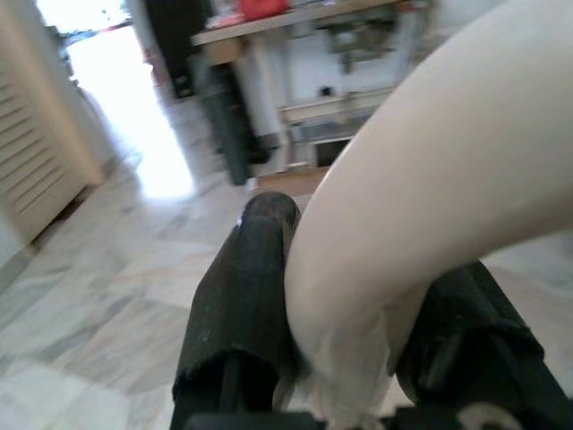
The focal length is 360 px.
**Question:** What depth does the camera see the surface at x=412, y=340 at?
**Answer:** Roughly 0.075 m.

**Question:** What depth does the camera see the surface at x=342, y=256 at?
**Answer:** Roughly 0.072 m.

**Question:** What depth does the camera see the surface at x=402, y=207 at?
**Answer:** Roughly 0.064 m.

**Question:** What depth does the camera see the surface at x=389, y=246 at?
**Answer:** Roughly 0.067 m.

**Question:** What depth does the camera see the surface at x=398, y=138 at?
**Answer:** Roughly 0.064 m.

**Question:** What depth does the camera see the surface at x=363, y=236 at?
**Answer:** Roughly 0.069 m.

